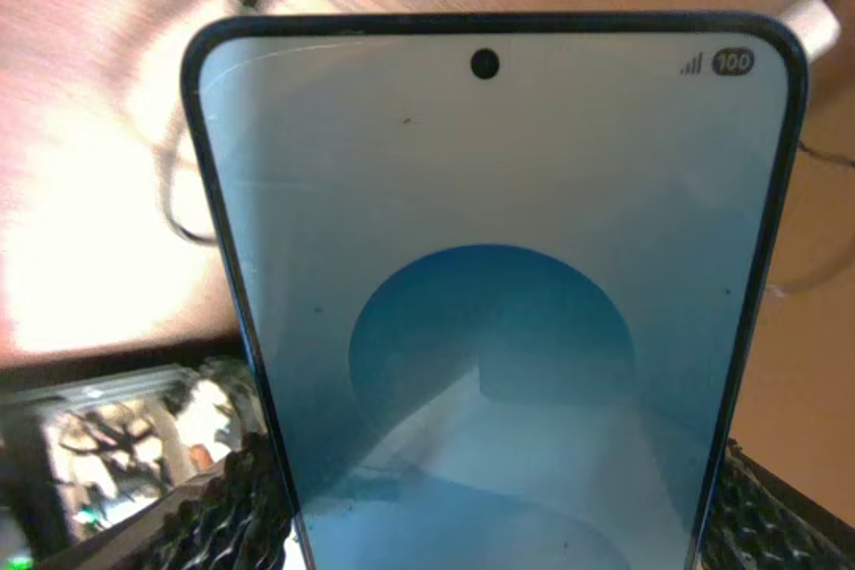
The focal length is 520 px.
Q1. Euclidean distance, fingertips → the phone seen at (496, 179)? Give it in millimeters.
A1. 55 mm

